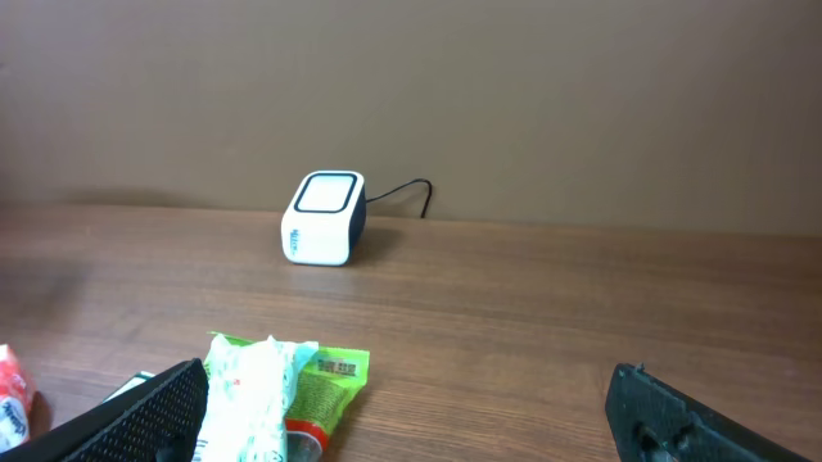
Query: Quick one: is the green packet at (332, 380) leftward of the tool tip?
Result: Yes.
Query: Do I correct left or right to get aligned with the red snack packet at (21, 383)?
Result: left
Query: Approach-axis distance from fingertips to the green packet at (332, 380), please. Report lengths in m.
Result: 0.169
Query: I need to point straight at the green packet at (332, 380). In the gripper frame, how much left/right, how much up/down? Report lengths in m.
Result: 0.058 left, 0.166 down
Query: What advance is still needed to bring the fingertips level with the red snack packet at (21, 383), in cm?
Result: 16.5
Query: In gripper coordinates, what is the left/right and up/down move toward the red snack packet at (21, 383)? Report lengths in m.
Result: 0.297 left, 0.167 down
